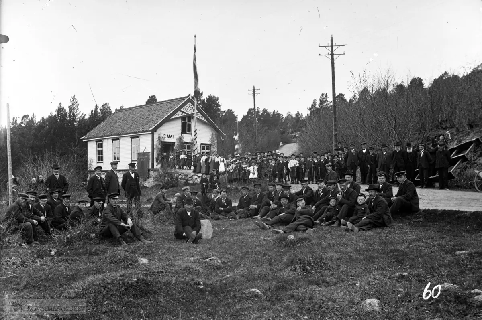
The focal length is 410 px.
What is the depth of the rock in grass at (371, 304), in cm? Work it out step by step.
Edges: (361, 304), (380, 304)
True size ≈ 26.0 cm
Size in the image = 380 − 361 = 19 px
Distance from the camera = focal length × true size ÷ size in the image = 410 × 26.0 ÷ 19 = 561.1 cm
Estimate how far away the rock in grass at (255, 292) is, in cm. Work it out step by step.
Edges: (247, 290), (262, 294)
True size ≈ 23.9 cm
Size in the image = √((262 − 247)² + (294 − 290)²) = 16 px
Distance from the camera = focal length × true size ÷ size in the image = 410 × 23.9 ÷ 16 = 612.4 cm
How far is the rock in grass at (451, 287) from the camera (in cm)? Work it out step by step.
Edges: (441, 286), (459, 287)
True size ≈ 25.5 cm
Size in the image = √((459 − 441)² + (287 − 286)²) = 18 px
Distance from the camera = focal length × true size ÷ size in the image = 410 × 25.5 ÷ 18 = 580.8 cm
